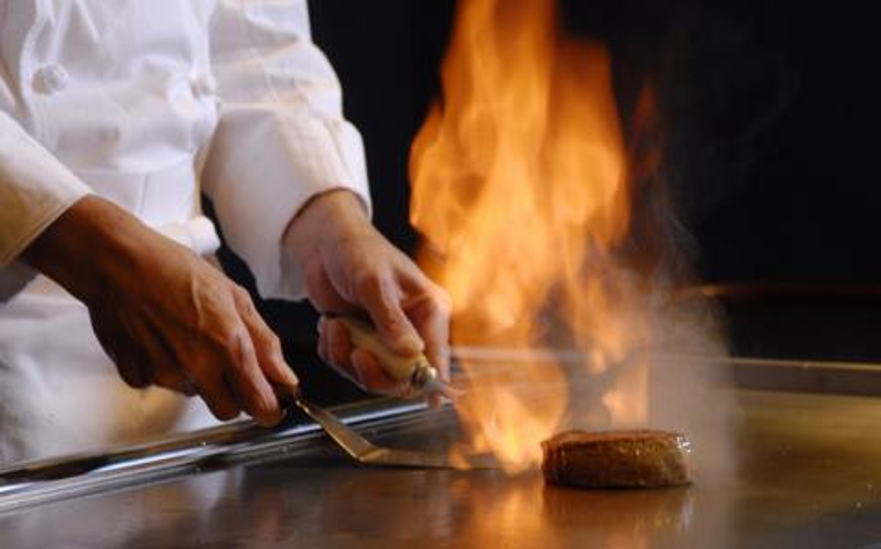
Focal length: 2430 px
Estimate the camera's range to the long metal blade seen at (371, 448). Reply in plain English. Around 1.65 m.
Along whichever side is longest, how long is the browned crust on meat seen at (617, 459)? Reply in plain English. Somewhere around 0.09 m.
